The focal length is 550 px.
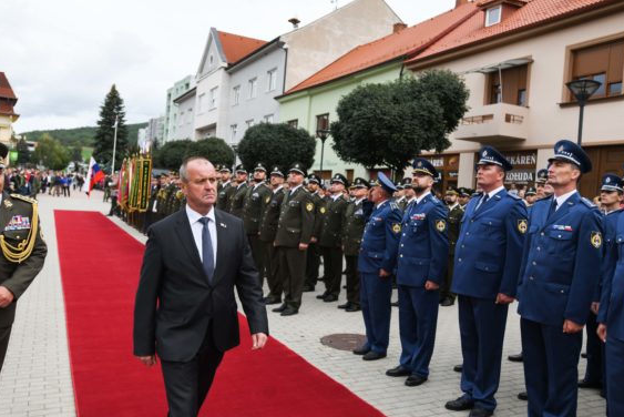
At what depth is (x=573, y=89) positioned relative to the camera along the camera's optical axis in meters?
10.7

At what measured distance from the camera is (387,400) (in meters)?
4.92

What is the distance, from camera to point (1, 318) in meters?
3.40

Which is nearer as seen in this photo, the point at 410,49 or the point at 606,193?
the point at 606,193

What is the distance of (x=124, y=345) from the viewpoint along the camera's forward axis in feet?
20.4

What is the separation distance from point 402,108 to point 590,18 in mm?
5481

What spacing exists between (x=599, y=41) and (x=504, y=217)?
12.3 metres

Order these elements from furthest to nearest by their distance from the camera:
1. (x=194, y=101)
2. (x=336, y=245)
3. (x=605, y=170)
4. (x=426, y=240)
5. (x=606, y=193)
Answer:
(x=194, y=101) > (x=605, y=170) > (x=336, y=245) > (x=606, y=193) > (x=426, y=240)

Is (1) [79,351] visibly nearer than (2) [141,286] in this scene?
No

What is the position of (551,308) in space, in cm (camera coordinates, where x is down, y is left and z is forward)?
(73, -175, 400)

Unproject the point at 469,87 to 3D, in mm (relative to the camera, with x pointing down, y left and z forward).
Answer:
(-4119, -5341, 18572)

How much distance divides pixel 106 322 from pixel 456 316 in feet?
17.3

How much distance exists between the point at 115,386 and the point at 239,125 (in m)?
33.6

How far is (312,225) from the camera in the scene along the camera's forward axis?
28.1 ft

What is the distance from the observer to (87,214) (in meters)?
25.4

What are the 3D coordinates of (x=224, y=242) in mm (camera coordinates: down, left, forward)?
(207, 538, 3381)

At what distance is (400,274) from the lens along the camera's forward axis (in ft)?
18.5

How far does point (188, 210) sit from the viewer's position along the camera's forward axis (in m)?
3.40

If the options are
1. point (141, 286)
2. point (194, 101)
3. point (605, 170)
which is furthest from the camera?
point (194, 101)

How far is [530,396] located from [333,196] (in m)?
6.55

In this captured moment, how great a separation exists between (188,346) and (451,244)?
7908 mm

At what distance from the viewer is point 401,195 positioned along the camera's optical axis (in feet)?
35.6

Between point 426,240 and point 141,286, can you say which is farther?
point 426,240
